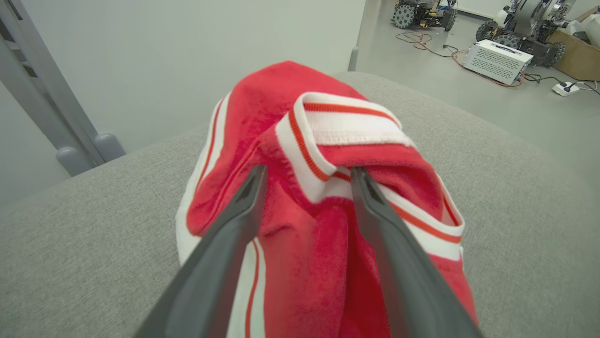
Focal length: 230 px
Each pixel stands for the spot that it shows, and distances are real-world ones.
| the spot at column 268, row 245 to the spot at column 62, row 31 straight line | 0.52 metres. |
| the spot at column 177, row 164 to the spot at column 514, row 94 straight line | 2.01 metres. |
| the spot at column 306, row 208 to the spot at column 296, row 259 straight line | 0.02 metres. |
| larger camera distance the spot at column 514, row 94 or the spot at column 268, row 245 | The spot at column 514, row 94. |
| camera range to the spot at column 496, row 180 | 0.28 metres. |
